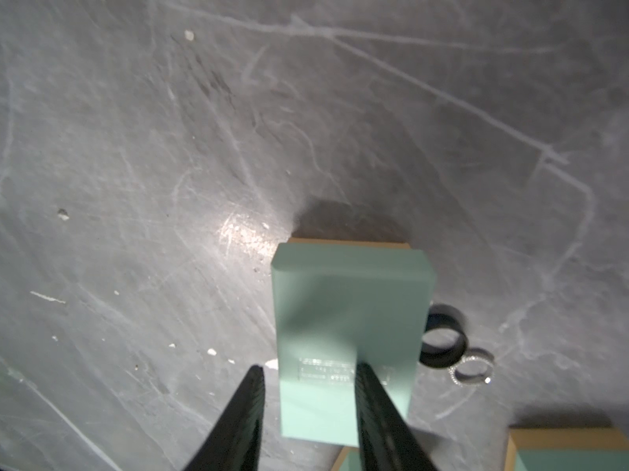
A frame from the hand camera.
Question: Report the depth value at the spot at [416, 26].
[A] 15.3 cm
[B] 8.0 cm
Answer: B

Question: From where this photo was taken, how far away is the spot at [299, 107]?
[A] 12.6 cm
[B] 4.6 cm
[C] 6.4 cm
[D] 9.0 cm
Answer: D

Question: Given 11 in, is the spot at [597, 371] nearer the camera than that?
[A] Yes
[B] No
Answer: A

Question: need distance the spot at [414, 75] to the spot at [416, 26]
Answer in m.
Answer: 0.012 m

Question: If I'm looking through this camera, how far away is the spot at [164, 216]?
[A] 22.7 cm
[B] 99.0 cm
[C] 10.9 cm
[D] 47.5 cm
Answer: C

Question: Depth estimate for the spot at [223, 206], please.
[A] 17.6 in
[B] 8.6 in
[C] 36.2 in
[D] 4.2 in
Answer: D

